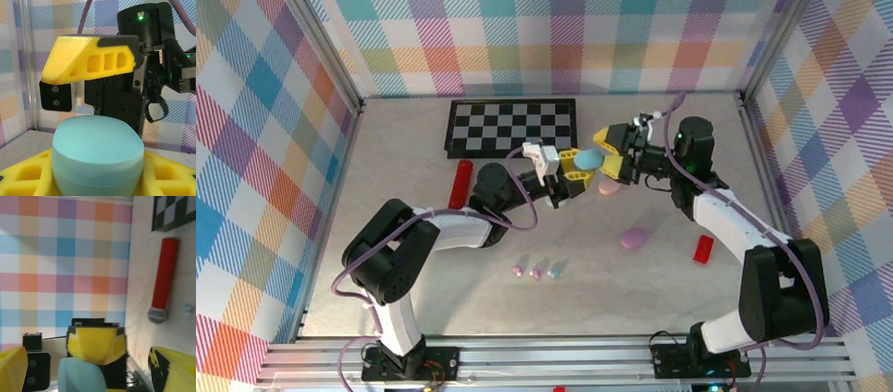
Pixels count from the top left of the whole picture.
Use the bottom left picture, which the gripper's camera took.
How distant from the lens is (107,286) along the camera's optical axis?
2.669 ft

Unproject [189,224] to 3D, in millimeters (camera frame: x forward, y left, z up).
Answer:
(390, -212, 162)

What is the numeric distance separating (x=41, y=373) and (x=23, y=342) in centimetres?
4.0

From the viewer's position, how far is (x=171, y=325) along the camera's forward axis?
446 millimetres

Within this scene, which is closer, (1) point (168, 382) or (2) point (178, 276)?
(1) point (168, 382)

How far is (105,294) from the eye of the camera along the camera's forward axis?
2.678 ft

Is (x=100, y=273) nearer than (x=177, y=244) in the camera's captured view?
No

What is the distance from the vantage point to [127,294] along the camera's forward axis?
77.0 centimetres

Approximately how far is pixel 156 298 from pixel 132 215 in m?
0.460

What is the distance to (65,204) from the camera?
732mm

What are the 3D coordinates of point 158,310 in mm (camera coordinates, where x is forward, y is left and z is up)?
(445, -162, -46)

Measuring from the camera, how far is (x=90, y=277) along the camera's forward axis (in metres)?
0.792

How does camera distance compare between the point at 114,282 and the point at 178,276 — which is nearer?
the point at 178,276

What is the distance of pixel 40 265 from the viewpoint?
0.744m

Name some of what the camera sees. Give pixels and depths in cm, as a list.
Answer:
- grey cap (157, 314): 44.4 cm

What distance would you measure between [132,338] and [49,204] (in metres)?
0.708

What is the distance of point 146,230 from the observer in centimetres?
60.2

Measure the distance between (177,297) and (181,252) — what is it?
113 millimetres
